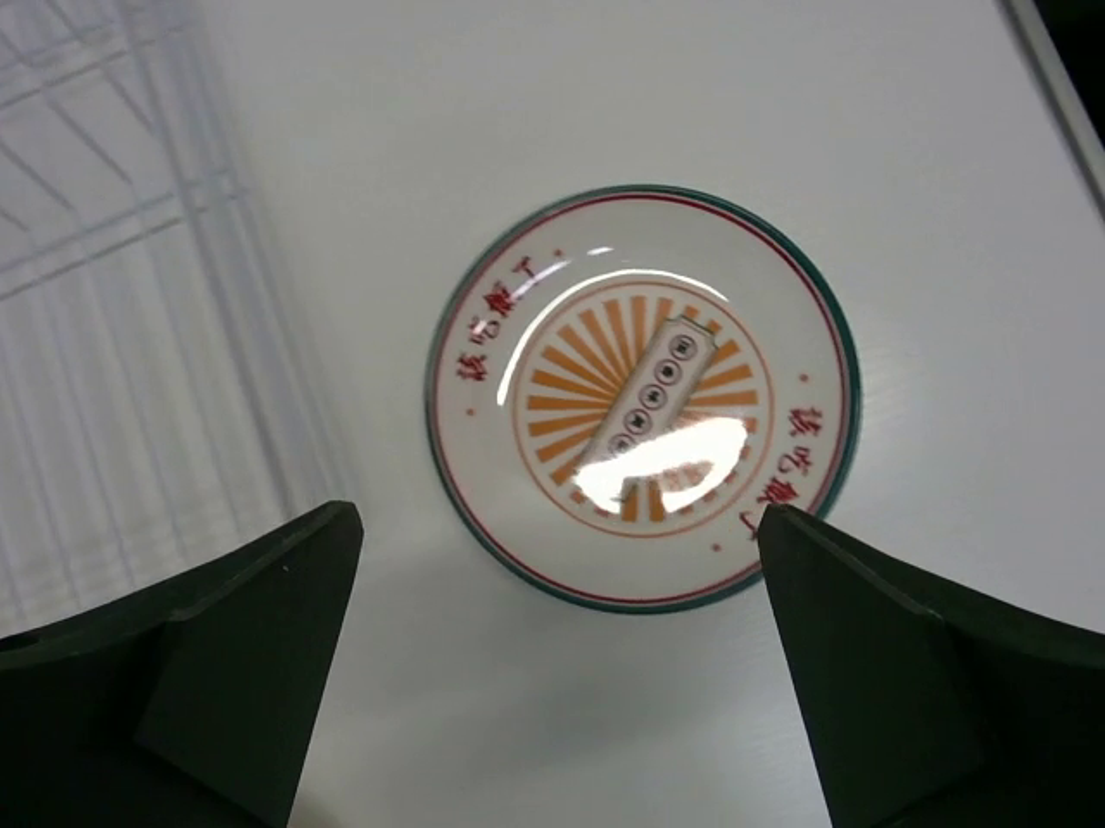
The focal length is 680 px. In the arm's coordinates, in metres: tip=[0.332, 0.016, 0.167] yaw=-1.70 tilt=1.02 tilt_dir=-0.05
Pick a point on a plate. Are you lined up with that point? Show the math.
Plate: pixel (643, 378)
Going straight down, the gripper lands at: (605, 524)
Gap right in the picture ~ 0.019 m
Gap up in the picture ~ 0.070 m
Picture right, in the arm's axes = (cos(yaw), sin(yaw)) = (cos(-1.70), sin(-1.70)) = (-0.129, -0.992)
Picture up, in the arm's axes = (-sin(yaw), cos(yaw)) = (0.992, -0.129)
Move = gap right * picture right + gap up * picture up = 0.019 * (-0.129, -0.992) + 0.070 * (0.992, -0.129) = (0.067, -0.028) m
Target = tip + move = (0.332, 0.016) + (0.067, -0.028) = (0.399, -0.012) m
Length of the move = sqrt(0.067**2 + (-0.028)**2) = 0.073 m
Lined up (within 0.02 m)? 0.073 >= 0.02, so no
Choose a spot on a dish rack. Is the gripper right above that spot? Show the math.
Dish rack: pixel (163, 430)
Going straight down, the gripper lands at: (605, 524)
Gap right in the picture ~ -0.230 m
Gap up in the picture ~ 0.051 m
Picture right, in the arm's axes = (cos(yaw), sin(yaw)) = (cos(-1.70), sin(-1.70)) = (-0.129, -0.992)
Picture up, in the arm's axes = (-sin(yaw), cos(yaw)) = (0.992, -0.129)
Move = gap right * picture right + gap up * picture up = -0.230 * (-0.129, -0.992) + 0.051 * (0.992, -0.129) = (0.080, 0.222) m
Target = tip + move = (0.332, 0.016) + (0.080, 0.222) = (0.412, 0.238) m
Length of the move = sqrt(0.080**2 + 0.222**2) = 0.236 m
Lined up (within 0.02 m)? 0.236 >= 0.02, so no
